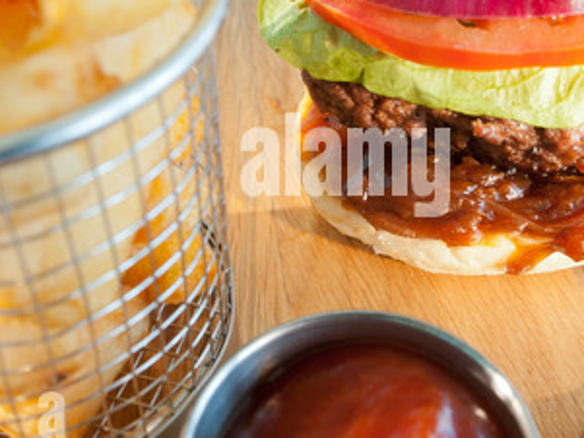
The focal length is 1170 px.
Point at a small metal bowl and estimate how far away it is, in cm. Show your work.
Location: (348, 332)
Edges: (212, 378), (499, 371)
Span in the image = √((499 − 212)² + (378 − 371)²) = 287 px
True span ≈ 5.1 cm
Depth = focal length × true span ÷ span in the image = 1170 × 5.1 ÷ 287 = 20.8 cm
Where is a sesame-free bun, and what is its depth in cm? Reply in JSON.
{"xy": [491, 247], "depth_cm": 25.6}
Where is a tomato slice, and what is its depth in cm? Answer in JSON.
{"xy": [536, 31], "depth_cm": 24.0}
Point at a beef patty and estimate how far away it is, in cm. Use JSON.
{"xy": [505, 134], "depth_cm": 25.2}
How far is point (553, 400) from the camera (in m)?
0.240
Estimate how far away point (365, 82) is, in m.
0.252
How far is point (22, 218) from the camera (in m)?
0.183
